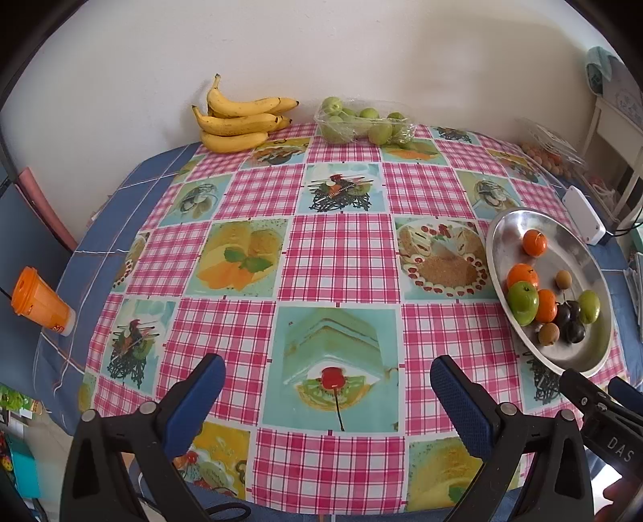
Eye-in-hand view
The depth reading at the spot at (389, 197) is 32.1 centimeters.
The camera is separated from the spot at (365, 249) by 27.6 centimeters.
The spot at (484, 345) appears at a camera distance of 20.1 centimeters.
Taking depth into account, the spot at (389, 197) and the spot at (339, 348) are 21.9 centimeters apart.
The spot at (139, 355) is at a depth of 22.4 centimeters.
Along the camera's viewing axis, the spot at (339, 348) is 21.8 centimeters out.
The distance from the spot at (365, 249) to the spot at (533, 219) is 25.5 centimeters.
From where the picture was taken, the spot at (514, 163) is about 36.6 centimeters away.
